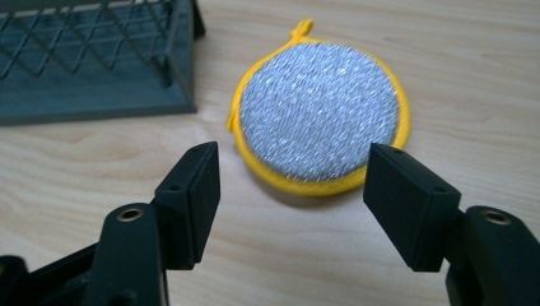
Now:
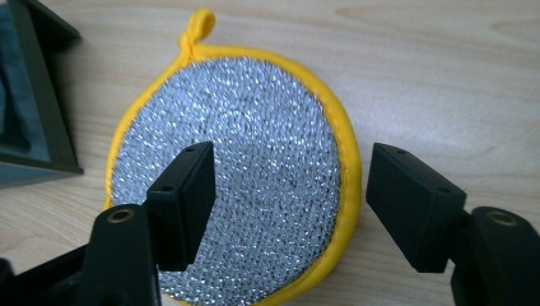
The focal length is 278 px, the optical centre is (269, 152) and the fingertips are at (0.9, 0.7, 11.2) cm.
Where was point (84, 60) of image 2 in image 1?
[207, 47]
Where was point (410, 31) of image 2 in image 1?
[432, 52]
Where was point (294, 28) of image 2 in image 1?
[357, 44]
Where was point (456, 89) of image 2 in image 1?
[462, 85]
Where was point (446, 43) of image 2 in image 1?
[454, 61]
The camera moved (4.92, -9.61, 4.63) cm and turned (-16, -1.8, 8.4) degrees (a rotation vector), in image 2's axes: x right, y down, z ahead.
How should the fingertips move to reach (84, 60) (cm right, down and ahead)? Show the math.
In image 1: (207, 47)
Lens distortion: small
Without the rotation = (207, 47) rotated by (16, 1.8, -8.4) degrees = (184, -41)
Shift in y = -41 − 60 = -101 px
Pixels from centre = -41 − 152 = -193 px
Depth = (focal length × move down − pixels from centre × move ahead) ÷ shift = (278 × (-9.61) − (-193) × 4.63) ÷ (-101) = (-2671.58 − (-893.59)) ÷ (-101) = -1777.99 ÷ (-101) = 17.6 cm
Right of the camera = (x − centre x) × depth ÷ focal length = (84 − 269) × 17.6 ÷ 278 = -11.7 cm
Down from the camera = (y − centre y) × depth ÷ focal length = (60 − 152) × 17.6 ÷ 278 = -5.8 cm
Offset = (right, down, depth) − fingertips = (-11.7, -5.8, 17.6) − (0.9, 0.7, 11.2) = (-12.6, -6.5, 6.4) cm
Is that point where the fingertips would close? no
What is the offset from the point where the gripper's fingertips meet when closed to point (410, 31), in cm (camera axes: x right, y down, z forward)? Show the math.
In image 1: (432, 52)
Lens distortion: small
Without the rotation = (432, 52) rotated by (16, 1.8, -8.4) degrees = (448, -82)
Shift in y = -82 − 31 = -113 px
Pixels from centre = -82 − 152 = -234 px
Depth = (focal length × move down − pixels from centre × move ahead) ÷ shift = (278 × (-9.61) − (-234) × 4.63) ÷ (-113) = (-2671.58 − (-1083.42)) ÷ (-113) = -1588.16 ÷ (-113) = 14.1 cm
Right of the camera = (x − centre x) × depth ÷ focal length = (410 − 269) × 14.1 ÷ 278 = 7.2 cm
Down from the camera = (y − centre y) × depth ÷ focal length = (31 − 152) × 14.1 ÷ 278 = -6.1 cm
Offset = (right, down, depth) − fingertips = (7.2, -6.1, 14.1) − (0.9, 0.7, 11.2) = (6.3, -6.8, 2.9) cm
Is that point where the fingertips would close? no
